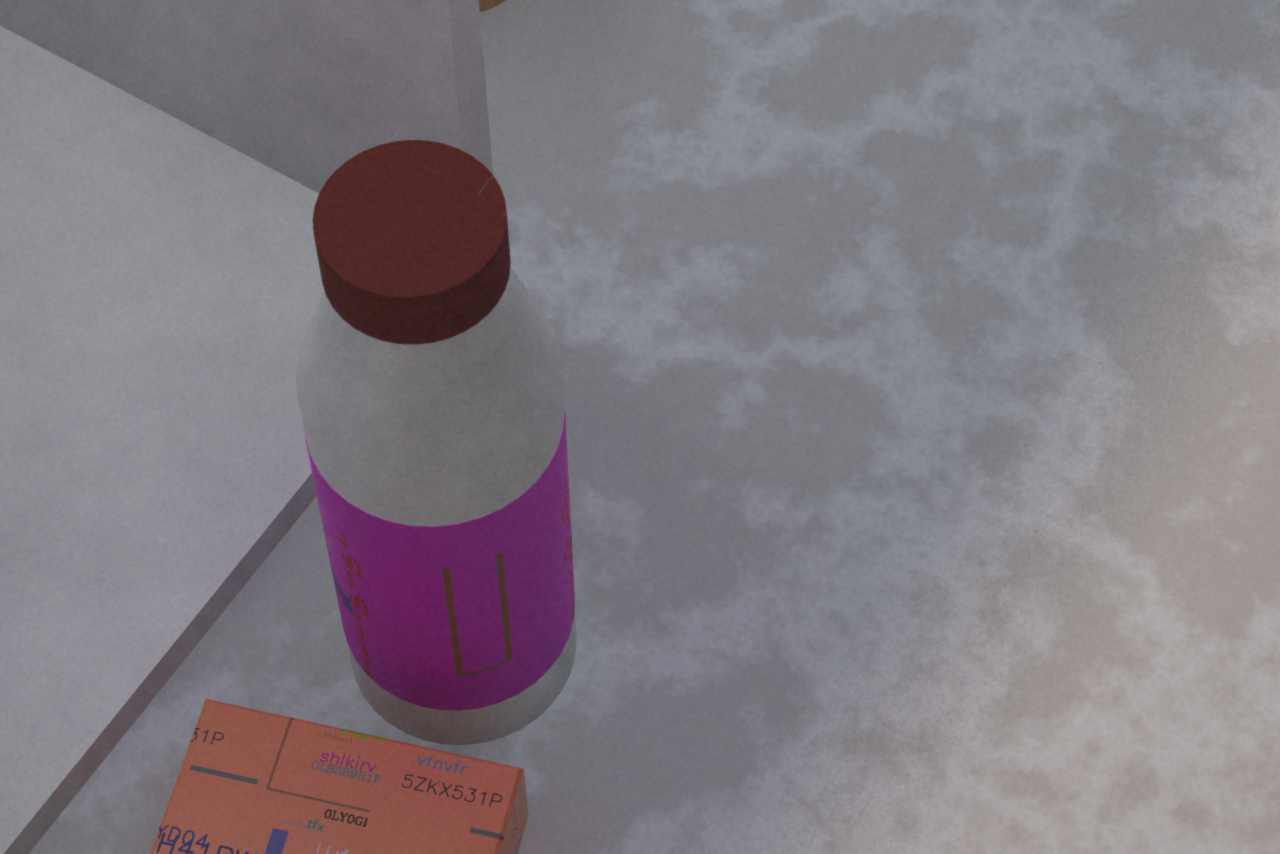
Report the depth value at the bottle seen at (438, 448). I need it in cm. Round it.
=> 46 centimetres.
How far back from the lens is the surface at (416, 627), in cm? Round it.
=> 51 centimetres.
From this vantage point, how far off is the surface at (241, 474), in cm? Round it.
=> 57 centimetres.
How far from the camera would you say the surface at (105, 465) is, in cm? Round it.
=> 57 centimetres.
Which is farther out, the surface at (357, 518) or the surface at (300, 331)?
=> The surface at (300, 331).
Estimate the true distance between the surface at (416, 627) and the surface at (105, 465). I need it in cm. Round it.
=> 10 centimetres.
